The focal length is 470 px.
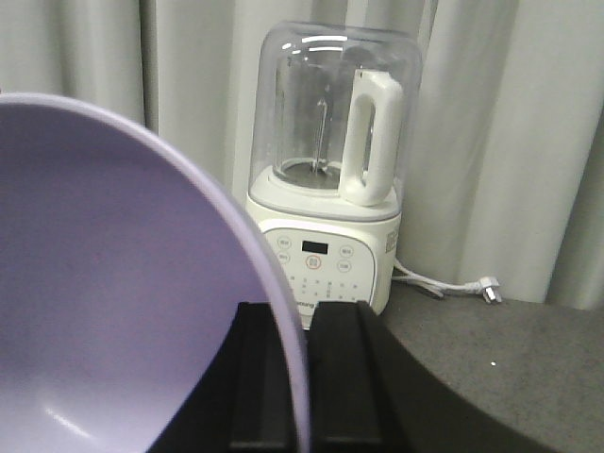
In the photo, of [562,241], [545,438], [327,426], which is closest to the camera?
[327,426]

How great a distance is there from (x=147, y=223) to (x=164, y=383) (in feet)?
0.181

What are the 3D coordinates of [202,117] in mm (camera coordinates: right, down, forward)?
(-149, -145, 713)

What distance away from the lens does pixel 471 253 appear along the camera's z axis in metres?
0.727

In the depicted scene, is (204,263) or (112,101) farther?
(112,101)

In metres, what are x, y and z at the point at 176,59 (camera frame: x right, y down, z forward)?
(-0.176, -0.219, 0.672)

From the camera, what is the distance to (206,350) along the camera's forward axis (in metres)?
0.147

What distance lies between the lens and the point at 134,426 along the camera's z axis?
0.501ft

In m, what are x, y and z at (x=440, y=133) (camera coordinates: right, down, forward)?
(0.200, -0.114, 0.671)

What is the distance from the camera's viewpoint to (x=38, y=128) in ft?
0.384

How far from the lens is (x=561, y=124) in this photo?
641 mm

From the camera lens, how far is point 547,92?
0.637m

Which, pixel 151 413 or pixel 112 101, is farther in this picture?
pixel 112 101

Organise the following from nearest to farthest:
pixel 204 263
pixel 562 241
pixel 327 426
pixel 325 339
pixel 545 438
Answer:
pixel 327 426 → pixel 325 339 → pixel 204 263 → pixel 545 438 → pixel 562 241

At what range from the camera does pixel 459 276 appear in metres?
0.735

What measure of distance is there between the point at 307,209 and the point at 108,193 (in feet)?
1.349

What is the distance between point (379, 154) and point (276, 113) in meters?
0.143

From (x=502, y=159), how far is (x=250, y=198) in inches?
14.80

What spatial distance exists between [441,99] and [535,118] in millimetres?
132

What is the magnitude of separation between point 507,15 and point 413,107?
216mm

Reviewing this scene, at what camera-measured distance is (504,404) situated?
1.700 feet

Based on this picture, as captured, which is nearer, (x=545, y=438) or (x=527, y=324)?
(x=545, y=438)

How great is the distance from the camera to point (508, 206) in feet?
2.284
